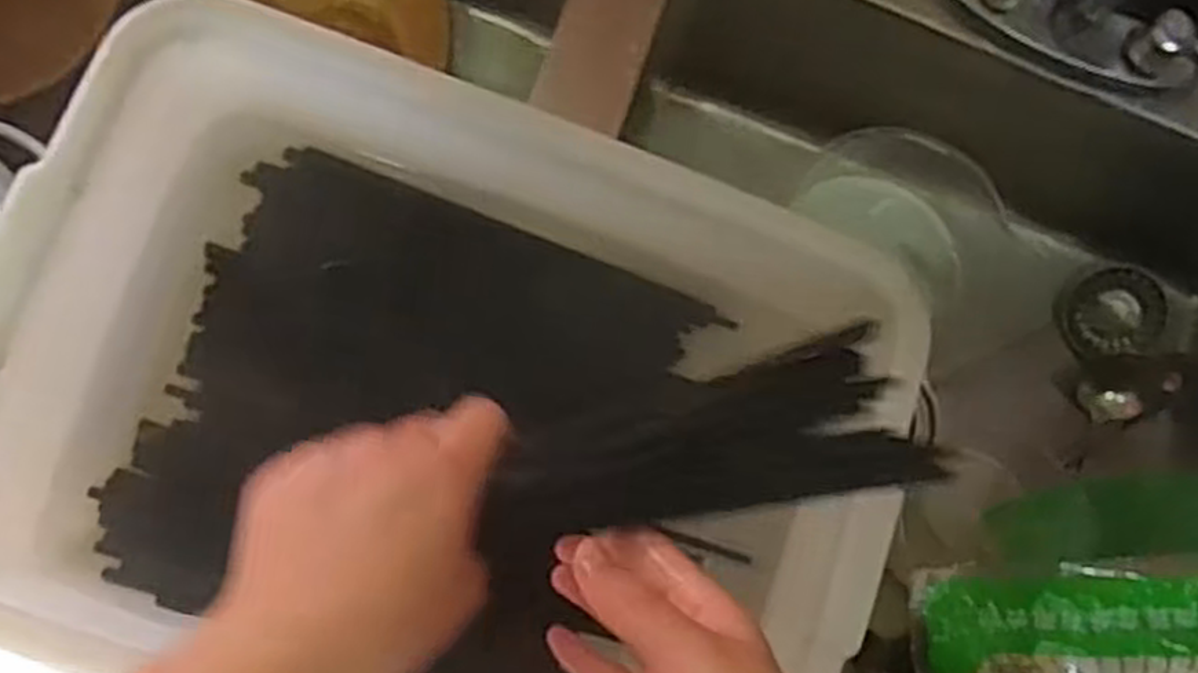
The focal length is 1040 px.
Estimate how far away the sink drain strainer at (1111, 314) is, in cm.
82.7
